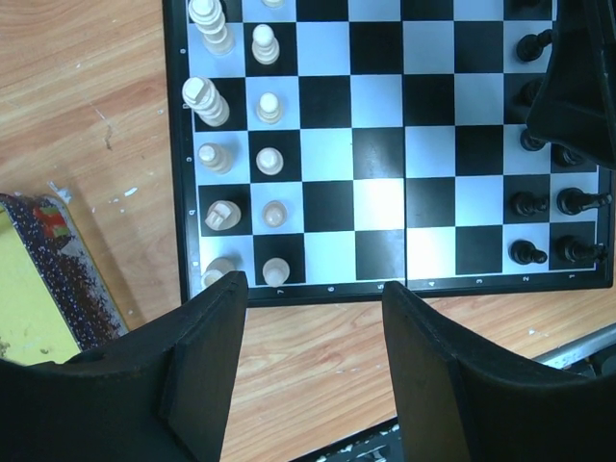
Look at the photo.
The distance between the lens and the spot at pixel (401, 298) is 12 cm.
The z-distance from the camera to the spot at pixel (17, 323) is 27 cm.
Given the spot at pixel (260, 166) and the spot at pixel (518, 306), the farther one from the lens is the spot at pixel (518, 306).
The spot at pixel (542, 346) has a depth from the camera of 29 cm.
